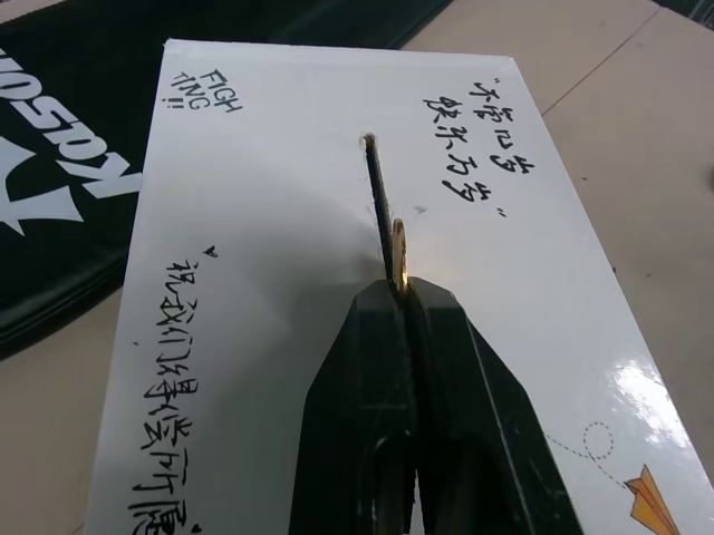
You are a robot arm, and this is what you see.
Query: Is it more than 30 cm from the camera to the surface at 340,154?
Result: no
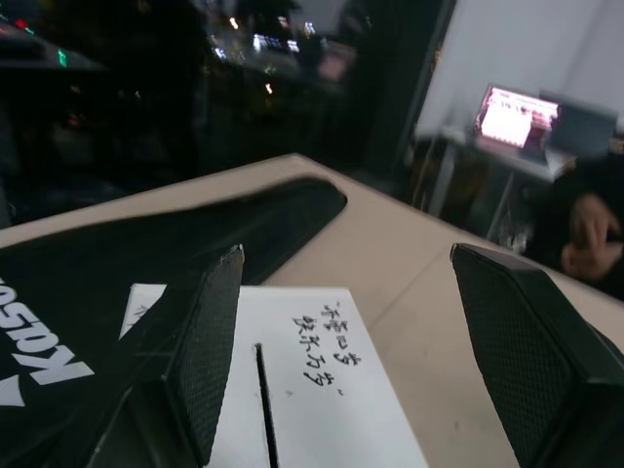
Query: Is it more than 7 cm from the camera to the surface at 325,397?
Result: yes
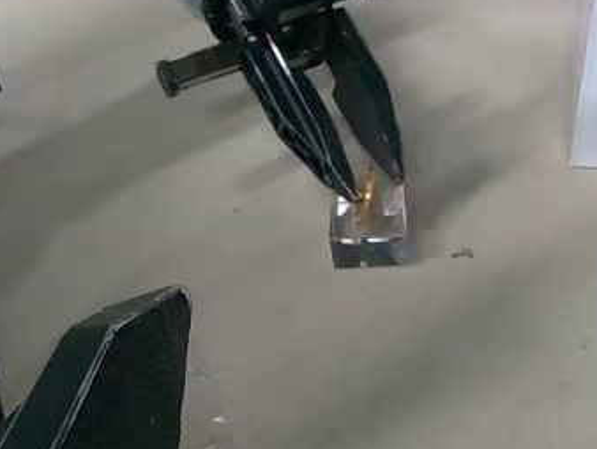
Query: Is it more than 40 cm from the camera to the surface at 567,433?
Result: no
